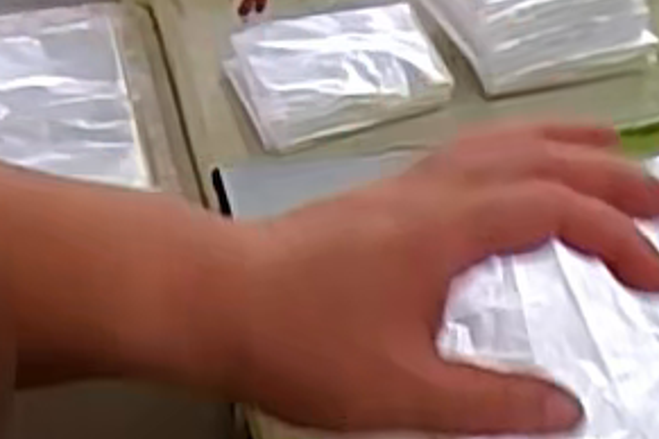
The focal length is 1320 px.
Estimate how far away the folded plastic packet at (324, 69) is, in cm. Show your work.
Endpoints: (237, 98), (434, 42)
True size ~ 9.7 cm
Apparent size = sqrt((434 - 237)**2 + (98 - 42)**2) = 205 px
Distance from the camera = focal length * true size / apparent size = 1320 * 9.7 / 205 = 62.5 cm
